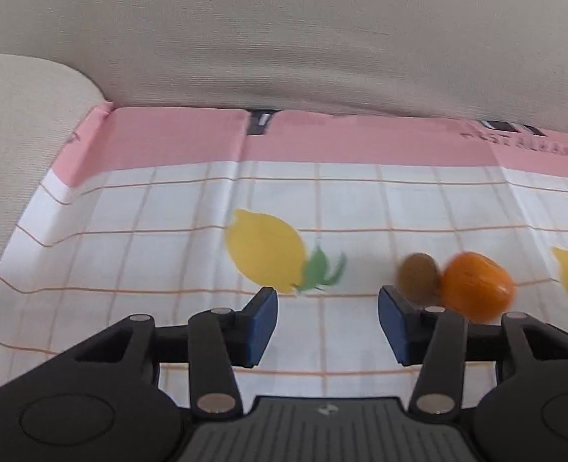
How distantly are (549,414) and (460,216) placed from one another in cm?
23.7

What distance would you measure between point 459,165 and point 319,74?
0.570 feet

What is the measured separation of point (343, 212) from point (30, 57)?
42.9 cm

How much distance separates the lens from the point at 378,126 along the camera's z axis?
344 mm

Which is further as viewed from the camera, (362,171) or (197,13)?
(197,13)

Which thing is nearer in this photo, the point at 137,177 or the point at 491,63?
the point at 137,177

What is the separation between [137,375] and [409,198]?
0.804 feet

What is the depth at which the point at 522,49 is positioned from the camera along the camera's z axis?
32.5 centimetres

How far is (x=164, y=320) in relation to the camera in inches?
8.63

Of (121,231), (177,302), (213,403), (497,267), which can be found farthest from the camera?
(121,231)

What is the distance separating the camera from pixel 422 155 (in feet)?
1.009

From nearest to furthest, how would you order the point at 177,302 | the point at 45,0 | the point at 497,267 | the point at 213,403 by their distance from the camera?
the point at 213,403, the point at 497,267, the point at 177,302, the point at 45,0

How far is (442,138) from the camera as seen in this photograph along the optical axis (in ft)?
1.064

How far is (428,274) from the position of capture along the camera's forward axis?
20.7 cm

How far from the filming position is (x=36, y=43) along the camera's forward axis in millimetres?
352

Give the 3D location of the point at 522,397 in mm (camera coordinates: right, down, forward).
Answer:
(41, 31, 52)

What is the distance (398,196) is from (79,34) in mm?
398

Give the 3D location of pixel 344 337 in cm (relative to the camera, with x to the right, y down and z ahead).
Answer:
(3.4, 6.2, 20.8)

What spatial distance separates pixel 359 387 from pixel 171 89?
359mm

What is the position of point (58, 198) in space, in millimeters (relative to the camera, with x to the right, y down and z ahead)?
(-223, -28, 318)

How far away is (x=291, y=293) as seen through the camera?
0.746 feet

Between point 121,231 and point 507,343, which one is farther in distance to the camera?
point 121,231

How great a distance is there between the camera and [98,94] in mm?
400
